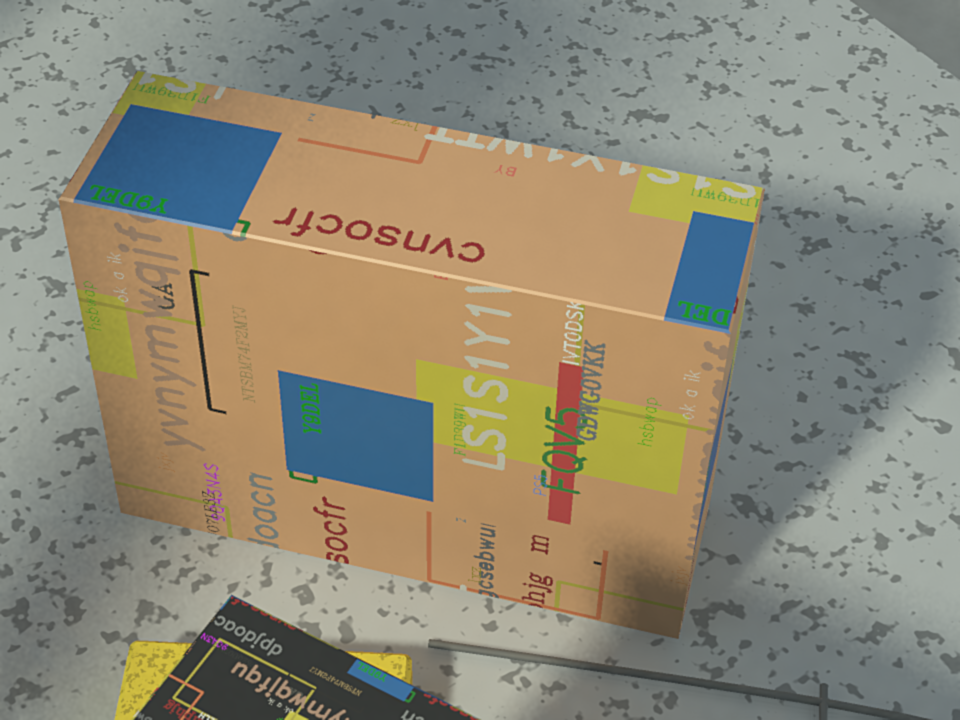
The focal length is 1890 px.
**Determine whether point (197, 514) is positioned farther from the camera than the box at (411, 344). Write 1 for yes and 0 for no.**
1

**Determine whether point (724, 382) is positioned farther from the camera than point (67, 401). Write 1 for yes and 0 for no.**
0

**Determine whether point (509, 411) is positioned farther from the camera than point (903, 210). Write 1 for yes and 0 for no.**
0

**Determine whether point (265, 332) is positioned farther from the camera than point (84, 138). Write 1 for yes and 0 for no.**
0

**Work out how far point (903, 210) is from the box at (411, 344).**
Around 32.6 cm

